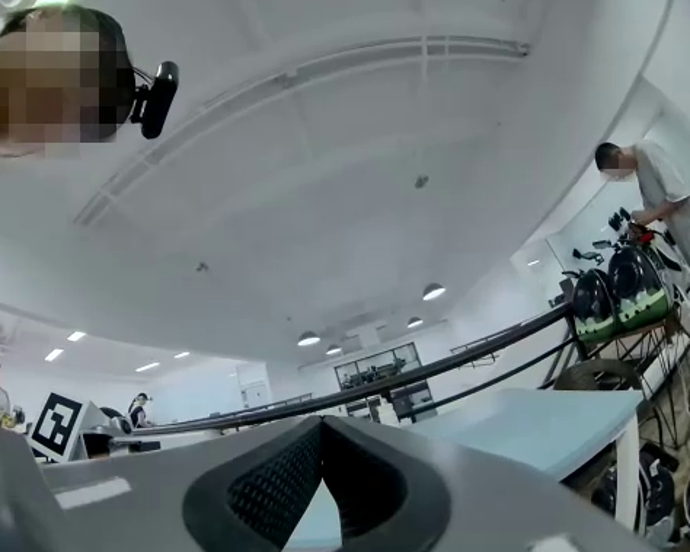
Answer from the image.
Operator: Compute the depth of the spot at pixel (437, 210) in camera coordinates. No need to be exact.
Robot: The spot at pixel (437, 210) is at a depth of 406 centimeters.
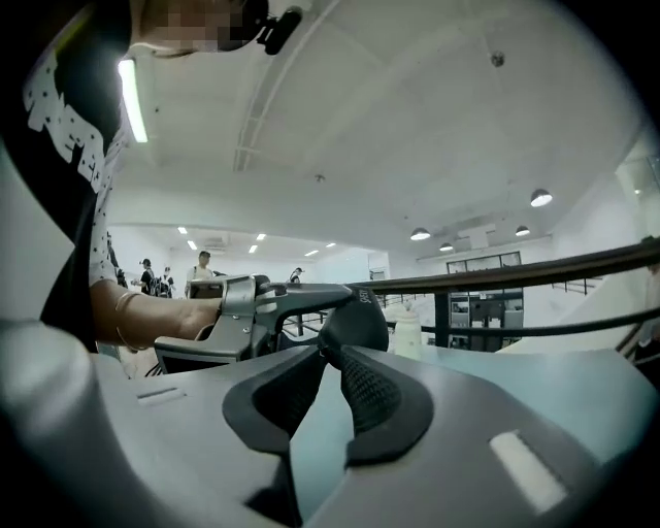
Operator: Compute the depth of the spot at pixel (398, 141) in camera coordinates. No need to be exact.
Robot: The spot at pixel (398, 141) is at a depth of 232 centimeters.
